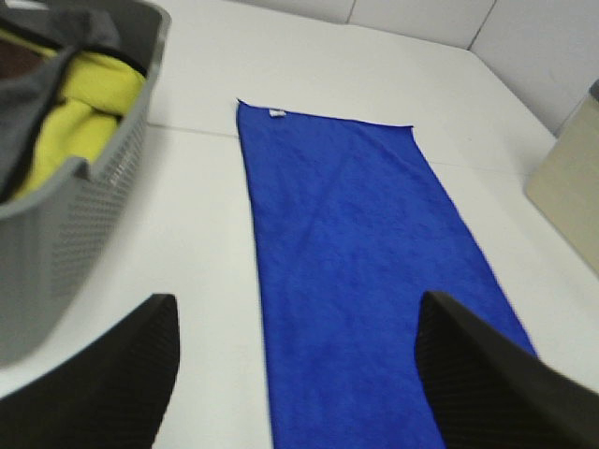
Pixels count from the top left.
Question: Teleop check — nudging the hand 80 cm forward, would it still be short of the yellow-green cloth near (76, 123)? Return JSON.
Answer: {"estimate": false}

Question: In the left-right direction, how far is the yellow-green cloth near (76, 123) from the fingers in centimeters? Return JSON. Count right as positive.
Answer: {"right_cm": -20.1}

